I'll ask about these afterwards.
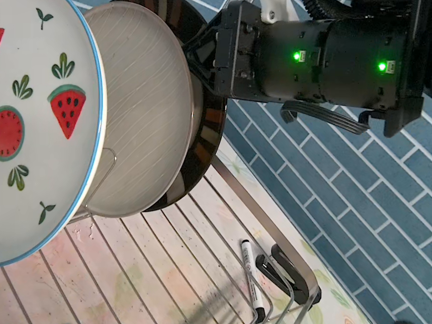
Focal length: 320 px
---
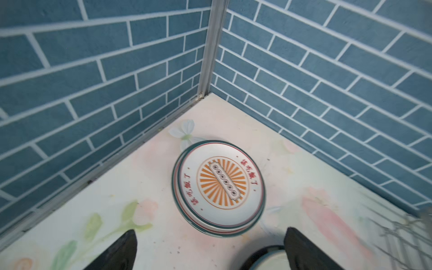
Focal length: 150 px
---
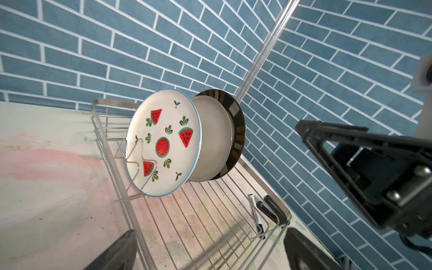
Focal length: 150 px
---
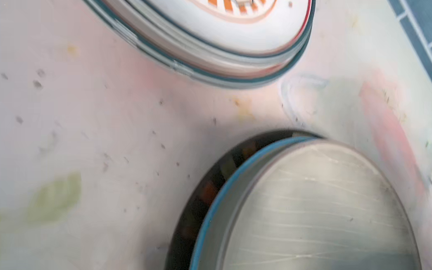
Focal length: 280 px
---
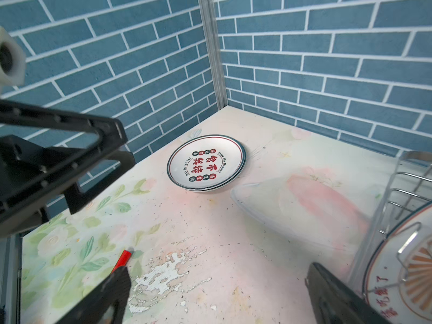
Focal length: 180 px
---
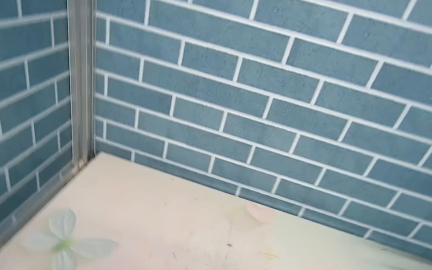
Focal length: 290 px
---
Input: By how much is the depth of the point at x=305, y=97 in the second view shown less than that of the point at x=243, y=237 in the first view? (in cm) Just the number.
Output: 9.3
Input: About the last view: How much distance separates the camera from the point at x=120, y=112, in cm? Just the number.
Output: 55.1
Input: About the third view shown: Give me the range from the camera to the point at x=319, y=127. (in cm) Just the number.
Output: 10.3
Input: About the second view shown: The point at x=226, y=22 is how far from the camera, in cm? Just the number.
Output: 42.6
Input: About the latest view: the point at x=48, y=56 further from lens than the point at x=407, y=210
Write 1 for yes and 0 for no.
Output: 0
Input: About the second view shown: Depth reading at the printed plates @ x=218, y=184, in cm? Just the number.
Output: 30.5
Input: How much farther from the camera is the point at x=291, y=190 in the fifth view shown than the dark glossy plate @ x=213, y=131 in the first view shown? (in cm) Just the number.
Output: 7.6
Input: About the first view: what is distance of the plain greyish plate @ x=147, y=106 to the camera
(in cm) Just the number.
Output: 31.5
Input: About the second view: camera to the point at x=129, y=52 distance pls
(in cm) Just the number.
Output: 28.3
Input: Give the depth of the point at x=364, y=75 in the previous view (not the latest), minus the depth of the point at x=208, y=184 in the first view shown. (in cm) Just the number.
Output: -16.2
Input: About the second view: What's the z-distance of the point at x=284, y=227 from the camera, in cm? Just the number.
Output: 32.0
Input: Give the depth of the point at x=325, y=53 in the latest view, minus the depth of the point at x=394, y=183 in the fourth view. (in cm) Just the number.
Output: 17.6
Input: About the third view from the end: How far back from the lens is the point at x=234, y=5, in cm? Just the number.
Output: 20.4
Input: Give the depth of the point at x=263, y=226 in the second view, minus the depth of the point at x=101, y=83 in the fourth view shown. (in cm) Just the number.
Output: 13.1
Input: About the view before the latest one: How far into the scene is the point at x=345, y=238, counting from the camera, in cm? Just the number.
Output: 29.7
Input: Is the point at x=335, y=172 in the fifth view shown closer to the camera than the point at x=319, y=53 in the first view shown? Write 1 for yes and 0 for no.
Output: 0
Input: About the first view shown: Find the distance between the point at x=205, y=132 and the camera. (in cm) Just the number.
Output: 30.9
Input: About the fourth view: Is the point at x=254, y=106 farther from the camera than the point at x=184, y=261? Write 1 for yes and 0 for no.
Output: 1
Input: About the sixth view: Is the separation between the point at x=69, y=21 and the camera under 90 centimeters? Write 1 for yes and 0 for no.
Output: 1
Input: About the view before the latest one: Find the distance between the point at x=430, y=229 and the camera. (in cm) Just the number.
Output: 21.8
